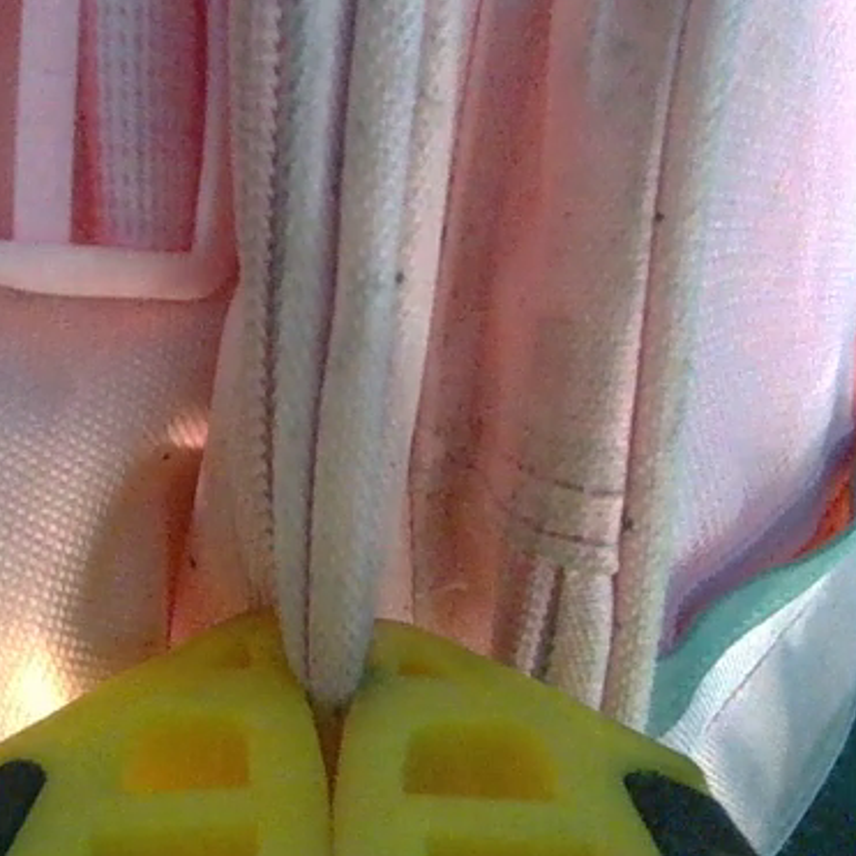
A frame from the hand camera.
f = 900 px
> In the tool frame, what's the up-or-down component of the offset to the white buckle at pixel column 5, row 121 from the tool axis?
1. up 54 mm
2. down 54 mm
1. up 54 mm
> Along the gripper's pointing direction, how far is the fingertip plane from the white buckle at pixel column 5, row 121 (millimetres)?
13 mm
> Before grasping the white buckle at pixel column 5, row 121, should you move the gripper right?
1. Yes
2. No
2. No
